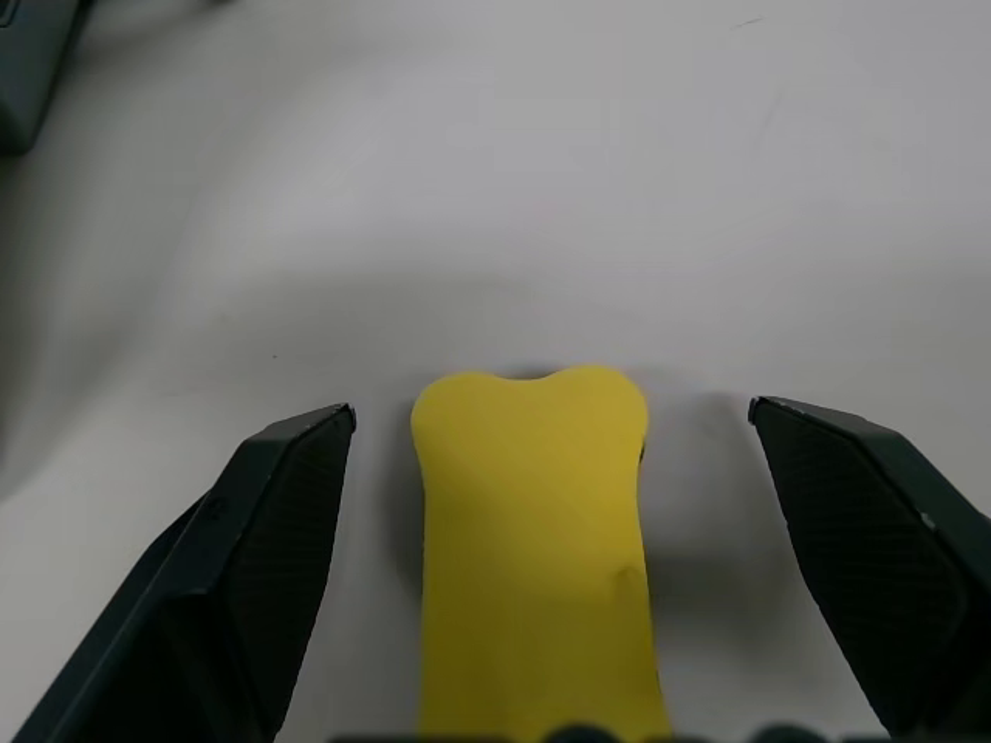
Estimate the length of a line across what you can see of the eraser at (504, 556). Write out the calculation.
Actual size ≈ 3.1 cm
Edge pixels: (423, 558), (643, 553)
Apparent size = √((643 − 423)² + (558 − 553)²) = 220 px
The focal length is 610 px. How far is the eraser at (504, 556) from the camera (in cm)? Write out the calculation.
Depth = focal length × actual size / apparent size = 610 × 3.1 / 220 = 8.6 cm
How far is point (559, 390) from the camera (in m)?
0.099
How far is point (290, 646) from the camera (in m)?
0.073
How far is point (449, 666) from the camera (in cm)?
7.8
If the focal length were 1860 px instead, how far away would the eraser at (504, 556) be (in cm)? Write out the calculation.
Depth = focal length × actual size / apparent size = 1860 × 3.1 / 220 = 26.2 cm
